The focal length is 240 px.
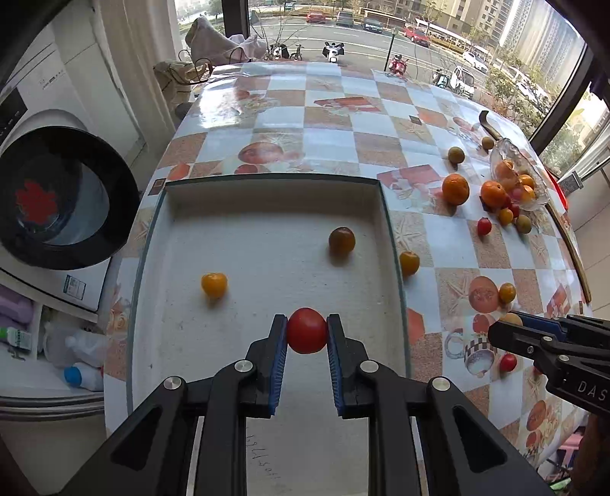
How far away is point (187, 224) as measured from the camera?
0.693 feet

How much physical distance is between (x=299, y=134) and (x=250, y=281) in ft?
0.653

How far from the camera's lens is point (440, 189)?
248 mm

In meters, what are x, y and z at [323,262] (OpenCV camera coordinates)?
(0.014, 0.002, 0.201)

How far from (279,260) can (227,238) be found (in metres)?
0.054

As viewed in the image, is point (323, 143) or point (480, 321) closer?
point (480, 321)

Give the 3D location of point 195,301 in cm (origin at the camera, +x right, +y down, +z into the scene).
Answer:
(-9.5, 3.4, 18.2)

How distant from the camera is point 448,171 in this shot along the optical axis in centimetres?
26.3

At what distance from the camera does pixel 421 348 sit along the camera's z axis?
179 mm

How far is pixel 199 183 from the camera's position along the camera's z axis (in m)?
0.196

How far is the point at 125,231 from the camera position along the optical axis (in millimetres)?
489

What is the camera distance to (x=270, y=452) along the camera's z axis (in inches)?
5.38

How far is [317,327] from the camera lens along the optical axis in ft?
0.358

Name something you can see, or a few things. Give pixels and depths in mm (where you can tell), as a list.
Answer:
- front-loading washing machine (57, 198)
- dark olive-brown fruit (341, 241): 192 mm
- white tray (275, 183): 206 mm
- yellow cherry tomato (214, 284): 170 mm
- red cherry tomato (307, 331): 108 mm

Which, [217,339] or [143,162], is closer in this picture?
[217,339]

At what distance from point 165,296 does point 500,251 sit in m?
0.373

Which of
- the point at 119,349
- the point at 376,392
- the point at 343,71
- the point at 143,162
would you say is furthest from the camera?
the point at 143,162

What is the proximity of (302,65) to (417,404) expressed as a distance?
523 mm
